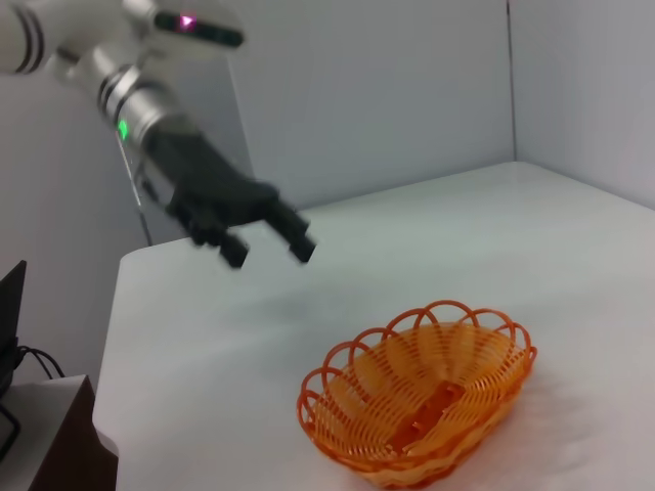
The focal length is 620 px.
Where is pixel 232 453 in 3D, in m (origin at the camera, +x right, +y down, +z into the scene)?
(-0.069, 0.142, 0.427)

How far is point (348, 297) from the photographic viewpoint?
2.022 feet

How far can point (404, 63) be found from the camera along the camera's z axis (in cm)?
86.8

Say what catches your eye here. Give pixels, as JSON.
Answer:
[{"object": "dark cabinet", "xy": [51, 440]}]

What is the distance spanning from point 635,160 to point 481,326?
1.088 feet

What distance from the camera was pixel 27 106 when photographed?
3.341ft

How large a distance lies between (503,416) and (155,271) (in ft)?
1.64

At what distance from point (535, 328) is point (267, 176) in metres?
0.49

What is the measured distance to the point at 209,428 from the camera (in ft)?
1.50

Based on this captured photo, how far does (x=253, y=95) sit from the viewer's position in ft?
2.76

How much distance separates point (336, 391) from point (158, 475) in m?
0.13

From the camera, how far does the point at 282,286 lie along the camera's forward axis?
663 millimetres

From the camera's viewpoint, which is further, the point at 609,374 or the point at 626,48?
the point at 626,48

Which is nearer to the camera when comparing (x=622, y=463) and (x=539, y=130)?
(x=622, y=463)

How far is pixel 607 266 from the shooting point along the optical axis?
1.923 feet

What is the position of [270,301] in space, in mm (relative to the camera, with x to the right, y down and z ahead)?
(-65, 56, 636)

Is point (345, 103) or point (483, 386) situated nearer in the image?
point (483, 386)

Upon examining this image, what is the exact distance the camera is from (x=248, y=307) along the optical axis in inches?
24.87
